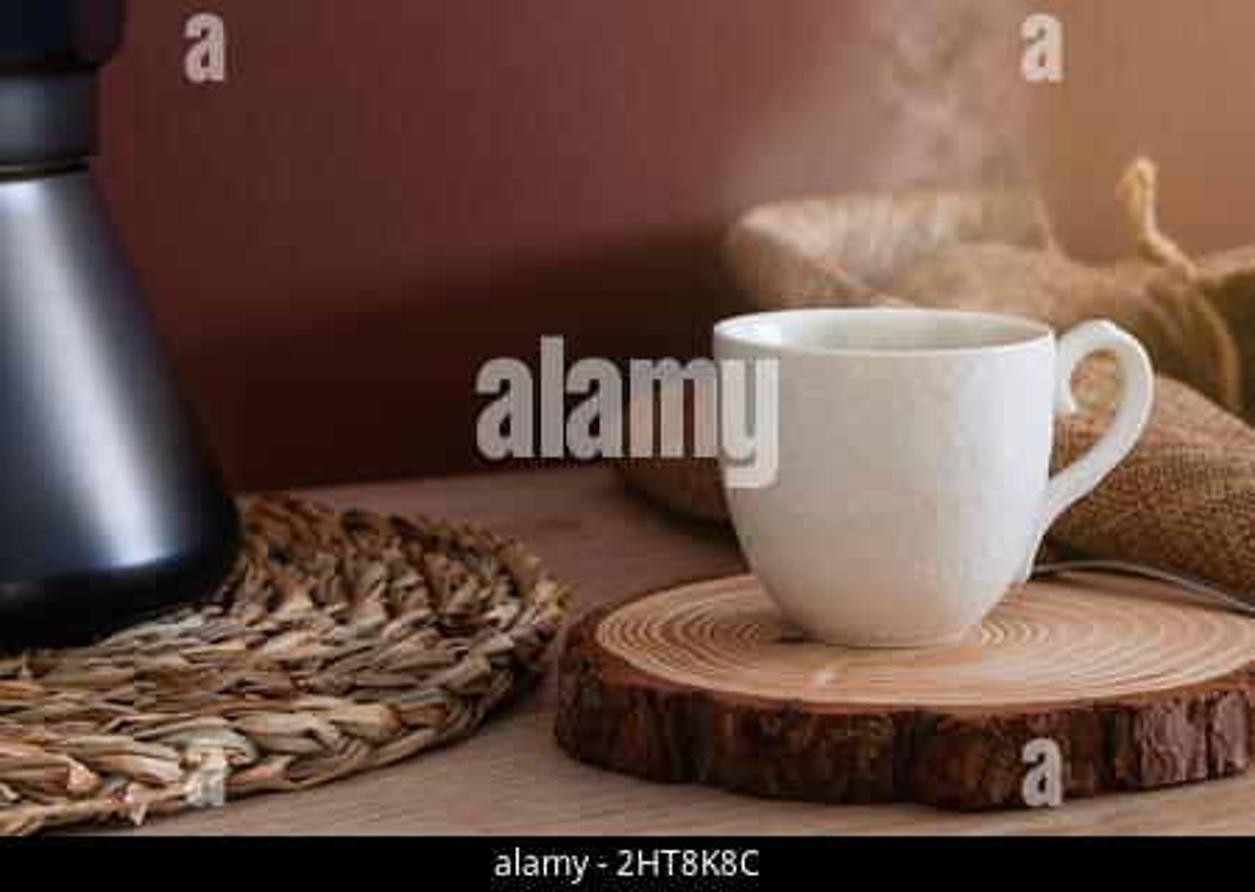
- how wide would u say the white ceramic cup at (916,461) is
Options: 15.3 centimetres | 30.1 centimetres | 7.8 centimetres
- 7.8 centimetres
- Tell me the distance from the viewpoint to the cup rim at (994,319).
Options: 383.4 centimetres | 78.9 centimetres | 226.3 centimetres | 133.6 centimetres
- 78.9 centimetres
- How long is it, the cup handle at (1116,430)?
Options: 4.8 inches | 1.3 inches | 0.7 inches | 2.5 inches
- 2.5 inches
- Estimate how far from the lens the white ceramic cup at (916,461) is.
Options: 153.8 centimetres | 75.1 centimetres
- 75.1 centimetres
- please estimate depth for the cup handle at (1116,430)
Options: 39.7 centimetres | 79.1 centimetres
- 79.1 centimetres
